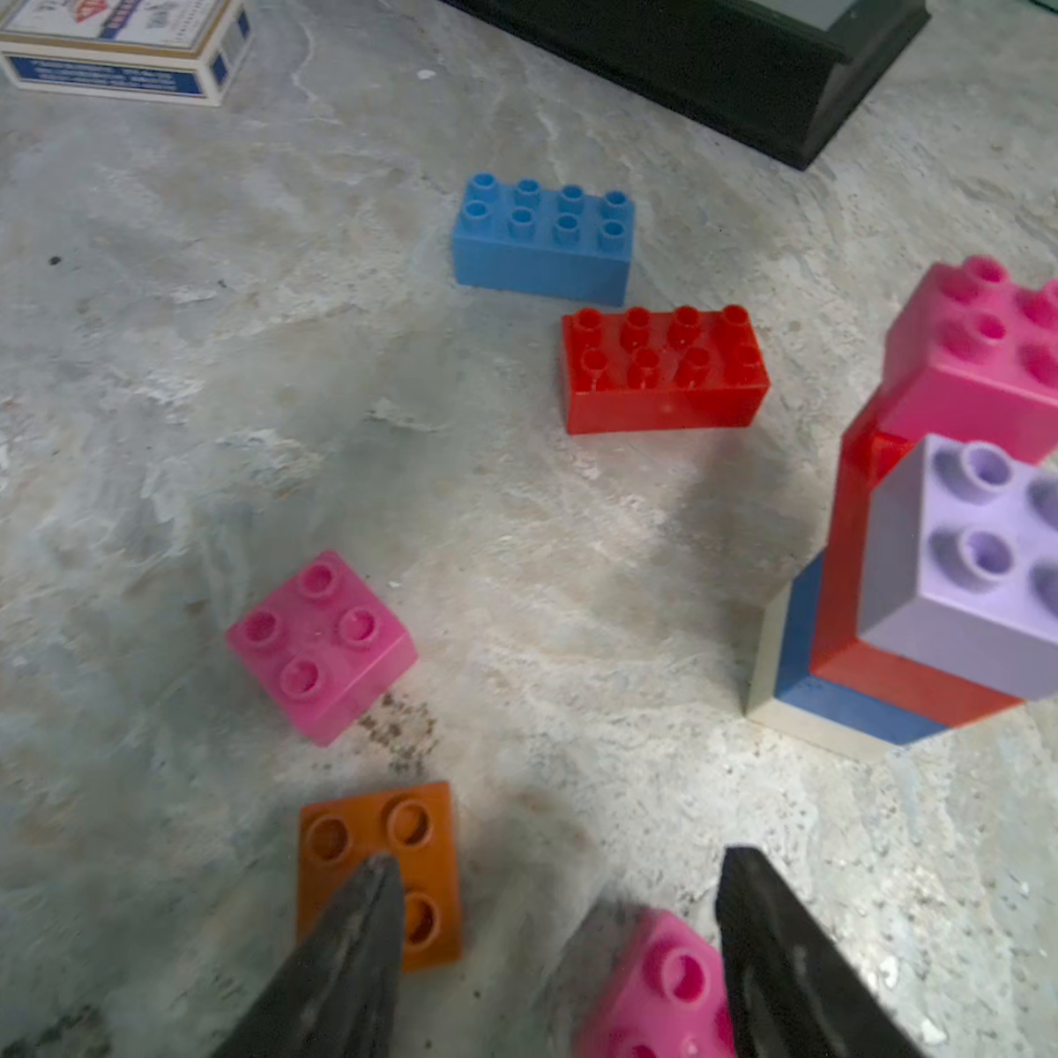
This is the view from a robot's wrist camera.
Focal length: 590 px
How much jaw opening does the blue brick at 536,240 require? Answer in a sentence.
Side to side, the width of the blue brick at 536,240 is about 3.6 cm.
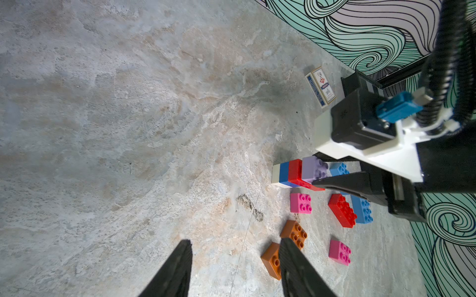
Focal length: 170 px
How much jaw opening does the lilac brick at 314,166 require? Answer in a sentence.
Side to side, the width of the lilac brick at 314,166 is about 3.5 cm.
